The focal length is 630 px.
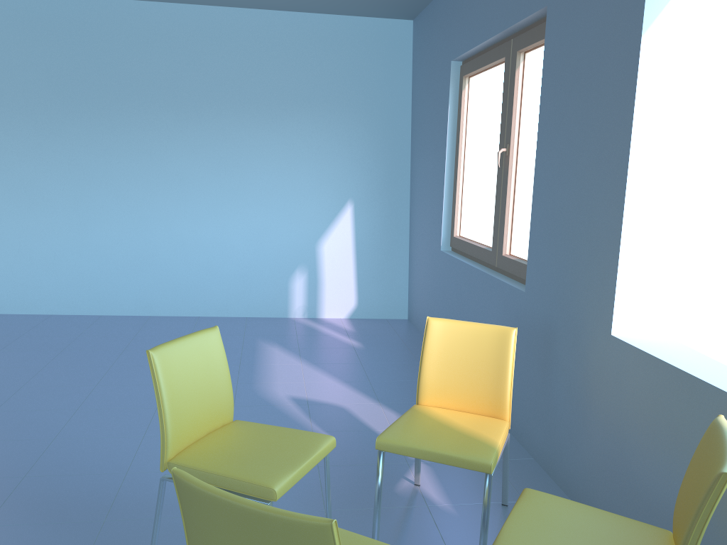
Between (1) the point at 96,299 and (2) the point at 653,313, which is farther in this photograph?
(1) the point at 96,299

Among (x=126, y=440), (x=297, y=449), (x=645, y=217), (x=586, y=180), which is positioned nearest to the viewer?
(x=297, y=449)

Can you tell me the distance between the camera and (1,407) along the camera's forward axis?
125 inches

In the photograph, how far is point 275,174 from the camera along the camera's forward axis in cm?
517

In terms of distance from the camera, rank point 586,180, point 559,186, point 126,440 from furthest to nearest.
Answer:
point 126,440 > point 559,186 > point 586,180

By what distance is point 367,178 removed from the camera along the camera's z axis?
17.3ft

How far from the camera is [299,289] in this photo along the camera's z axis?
524 cm

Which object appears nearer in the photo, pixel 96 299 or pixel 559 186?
pixel 559 186

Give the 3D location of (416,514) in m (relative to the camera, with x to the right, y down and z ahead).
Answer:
(0.20, 0.89, 2.33)

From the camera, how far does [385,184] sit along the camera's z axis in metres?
5.31

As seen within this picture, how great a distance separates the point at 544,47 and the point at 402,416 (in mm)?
1704

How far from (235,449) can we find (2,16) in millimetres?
4482

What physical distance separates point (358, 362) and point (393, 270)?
1384 millimetres

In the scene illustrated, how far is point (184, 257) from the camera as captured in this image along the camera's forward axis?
5113mm

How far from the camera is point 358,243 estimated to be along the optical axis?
529 cm

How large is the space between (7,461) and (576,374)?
2341 millimetres

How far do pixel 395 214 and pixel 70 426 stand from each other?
3.12 m

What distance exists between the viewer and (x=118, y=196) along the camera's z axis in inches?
196

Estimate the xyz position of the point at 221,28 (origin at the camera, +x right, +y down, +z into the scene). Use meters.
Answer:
(-1.14, -1.97, 5.07)

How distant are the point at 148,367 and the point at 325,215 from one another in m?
2.01

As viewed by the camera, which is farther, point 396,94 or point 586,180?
point 396,94

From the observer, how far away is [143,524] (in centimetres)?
220

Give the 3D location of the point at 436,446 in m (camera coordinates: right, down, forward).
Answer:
(0.24, 0.56, 2.02)
